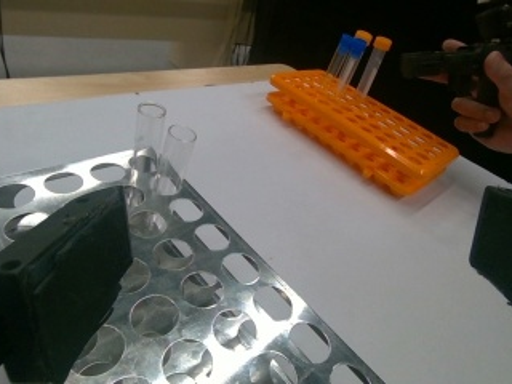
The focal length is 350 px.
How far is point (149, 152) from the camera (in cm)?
21.2
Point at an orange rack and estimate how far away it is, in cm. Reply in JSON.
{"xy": [399, 156], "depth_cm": 37.9}
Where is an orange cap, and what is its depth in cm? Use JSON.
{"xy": [383, 42], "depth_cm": 44.3}
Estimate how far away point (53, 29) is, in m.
1.316
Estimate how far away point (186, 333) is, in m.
0.138
